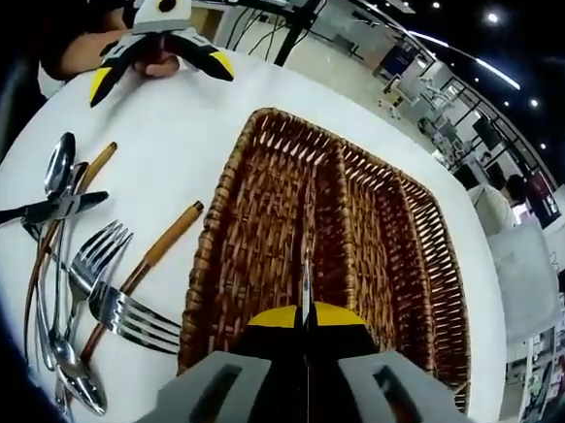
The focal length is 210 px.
depth order point (477, 237) vs the wicker tray at (409, 229) - farther: point (477, 237)
point (396, 88) depth estimate: 308 cm
Euclidean point (165, 97)–the wicker tray at (409, 229): 32 cm
depth reading for the white table at (176, 132): 19 cm
foreground pick, point (165, 97) vs point (410, 93): point (165, 97)
point (227, 172) depth (from camera): 12 cm
additional distance point (318, 74) beyond point (326, 180): 250 cm
